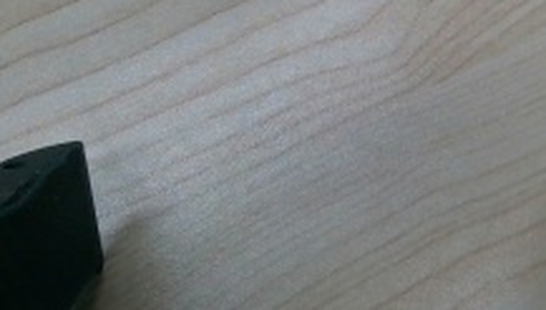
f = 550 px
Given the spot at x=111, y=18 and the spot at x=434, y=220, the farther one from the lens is the spot at x=111, y=18.
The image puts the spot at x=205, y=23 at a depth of 12.0 cm.
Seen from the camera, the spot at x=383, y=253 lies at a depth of 9.7 cm.
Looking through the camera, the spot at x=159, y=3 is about 12.3 cm away.
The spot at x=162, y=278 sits 9.9 cm from the camera.
